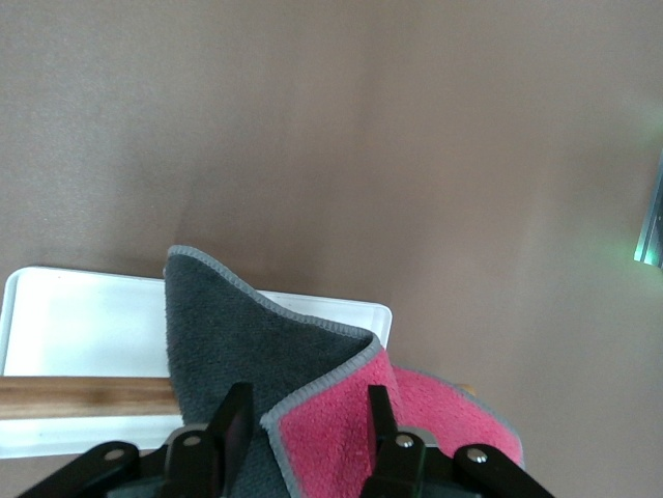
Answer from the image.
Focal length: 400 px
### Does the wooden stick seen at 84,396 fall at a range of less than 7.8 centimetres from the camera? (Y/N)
N

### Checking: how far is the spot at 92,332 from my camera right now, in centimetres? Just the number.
23.4

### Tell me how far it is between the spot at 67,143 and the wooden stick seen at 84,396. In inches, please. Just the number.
5.7

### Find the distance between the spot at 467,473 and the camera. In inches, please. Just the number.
4.0

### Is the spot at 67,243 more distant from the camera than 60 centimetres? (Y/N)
N

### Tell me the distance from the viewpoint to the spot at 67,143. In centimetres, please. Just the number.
22.2

